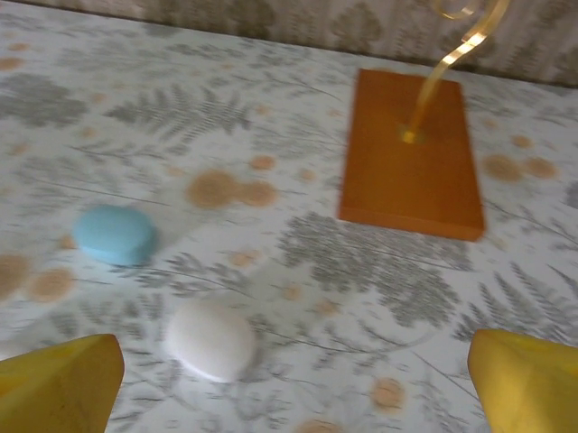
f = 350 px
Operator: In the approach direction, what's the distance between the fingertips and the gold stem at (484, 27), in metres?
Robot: 0.217 m
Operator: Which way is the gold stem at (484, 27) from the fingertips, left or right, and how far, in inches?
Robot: Right 5.5 in
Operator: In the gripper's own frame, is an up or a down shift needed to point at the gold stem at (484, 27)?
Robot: Up
